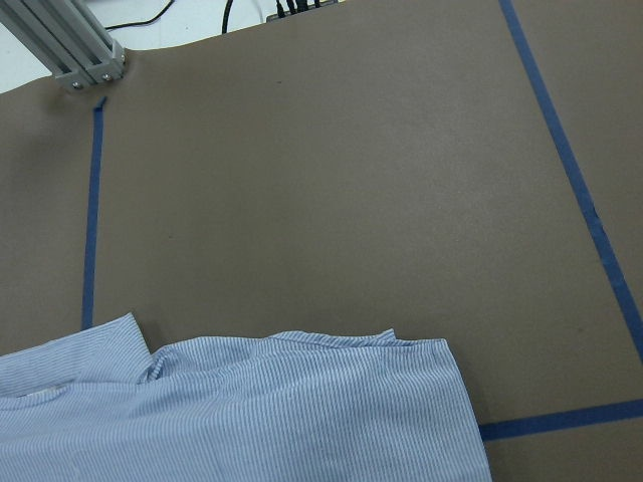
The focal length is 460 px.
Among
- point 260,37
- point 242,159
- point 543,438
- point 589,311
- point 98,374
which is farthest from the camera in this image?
point 260,37

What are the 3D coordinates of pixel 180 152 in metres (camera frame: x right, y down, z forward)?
(-0.130, -0.080, 0.424)

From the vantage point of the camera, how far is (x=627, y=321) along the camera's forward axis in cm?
30.4

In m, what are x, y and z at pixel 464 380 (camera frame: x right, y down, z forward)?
(0.094, 0.094, 0.309)

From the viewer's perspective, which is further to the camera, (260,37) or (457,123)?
(260,37)

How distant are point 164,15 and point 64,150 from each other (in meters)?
0.307

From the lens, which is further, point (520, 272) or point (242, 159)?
point (242, 159)

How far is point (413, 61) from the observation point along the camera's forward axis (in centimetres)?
41.5

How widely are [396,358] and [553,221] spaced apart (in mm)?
152

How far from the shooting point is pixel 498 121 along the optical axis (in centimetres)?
37.6

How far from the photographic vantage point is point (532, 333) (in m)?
0.312

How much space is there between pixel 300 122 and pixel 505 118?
17.2 cm

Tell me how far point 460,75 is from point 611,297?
21.4 centimetres

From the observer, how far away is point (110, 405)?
34.0 cm

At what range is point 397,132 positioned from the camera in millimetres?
390

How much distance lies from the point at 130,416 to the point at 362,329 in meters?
0.178

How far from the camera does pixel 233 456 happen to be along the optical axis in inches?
12.41

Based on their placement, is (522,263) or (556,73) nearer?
(522,263)

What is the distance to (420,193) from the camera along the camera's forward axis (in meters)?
0.365

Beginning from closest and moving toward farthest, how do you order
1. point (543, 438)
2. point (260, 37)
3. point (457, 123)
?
point (543, 438) < point (457, 123) < point (260, 37)

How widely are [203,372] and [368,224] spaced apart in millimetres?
166

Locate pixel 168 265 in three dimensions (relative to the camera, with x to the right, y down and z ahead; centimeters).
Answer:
(-12.7, 2.1, 38.2)

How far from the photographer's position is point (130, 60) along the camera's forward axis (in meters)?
0.475
